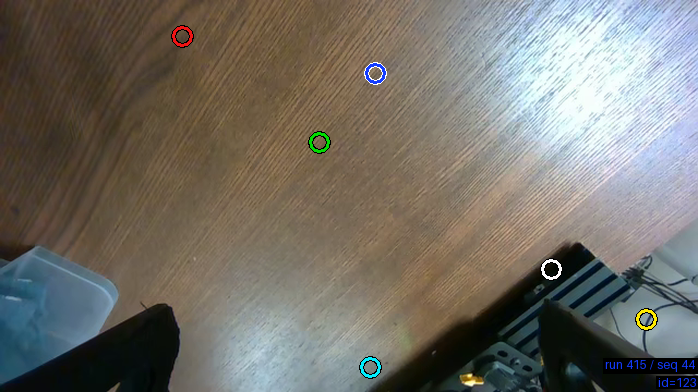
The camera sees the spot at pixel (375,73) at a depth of 22.1 cm.
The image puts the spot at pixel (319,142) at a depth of 24.0 cm.
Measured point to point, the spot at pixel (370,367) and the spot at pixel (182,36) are 32.3 cm apart.
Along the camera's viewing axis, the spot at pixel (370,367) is 34.8 cm out.
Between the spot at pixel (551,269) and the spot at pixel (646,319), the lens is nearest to the spot at pixel (551,269).
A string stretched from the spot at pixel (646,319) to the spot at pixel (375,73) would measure 144.1 cm.
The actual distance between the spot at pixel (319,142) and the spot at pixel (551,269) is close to 22.6 cm.
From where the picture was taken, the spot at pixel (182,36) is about 20.6 cm away.
